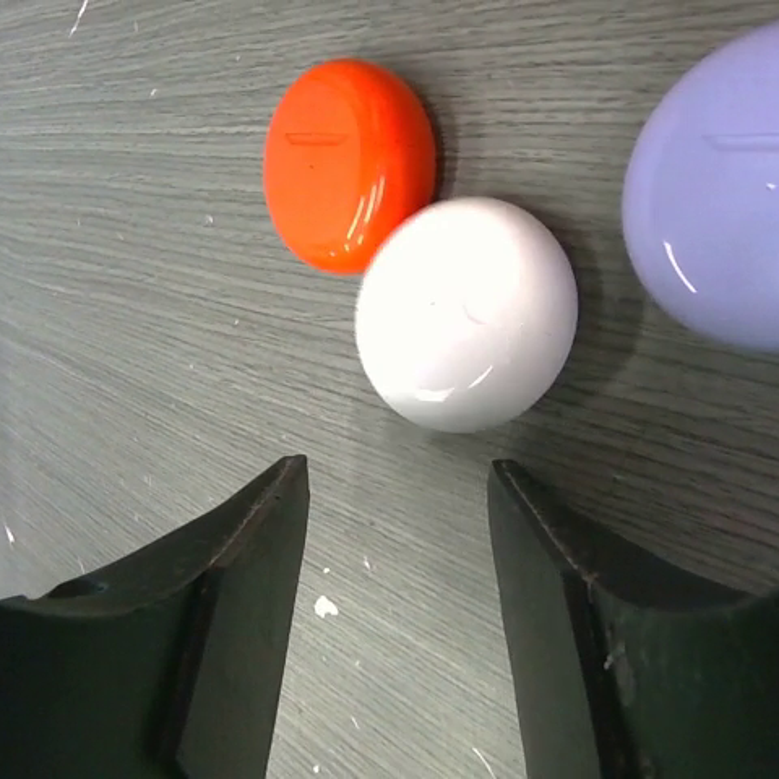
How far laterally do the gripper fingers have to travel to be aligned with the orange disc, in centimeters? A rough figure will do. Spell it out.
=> left by one centimetre
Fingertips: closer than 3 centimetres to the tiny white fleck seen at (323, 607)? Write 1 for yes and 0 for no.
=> 0
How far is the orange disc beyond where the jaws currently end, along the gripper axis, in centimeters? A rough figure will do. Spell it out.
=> five centimetres
